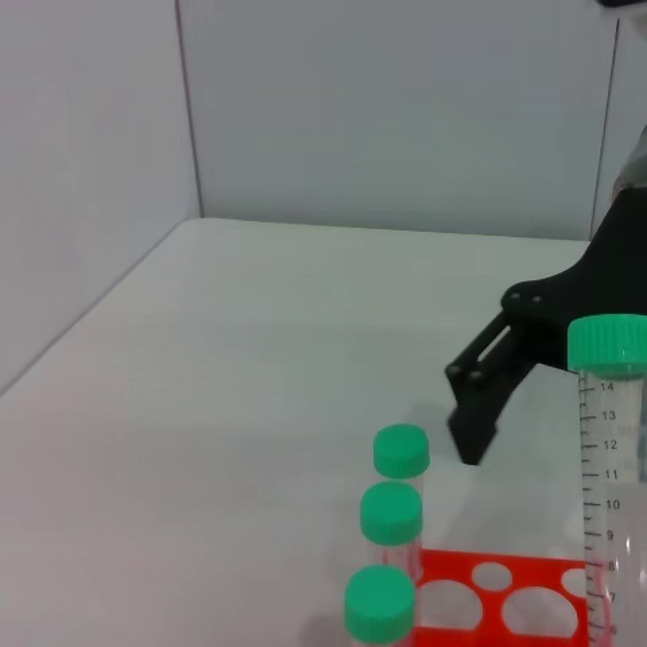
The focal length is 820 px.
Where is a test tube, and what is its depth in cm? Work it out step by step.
Location: (382, 593)
Endpoints: (344, 605), (414, 605)
Apparent size = 414 − 344 = 70 px
True size ≈ 2.0 cm
Depth = focal length × true size ÷ apparent size = 820 × 2.0 ÷ 70 = 23.4 cm
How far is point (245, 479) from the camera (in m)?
0.459
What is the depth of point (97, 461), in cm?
46.6
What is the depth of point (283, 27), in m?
0.702
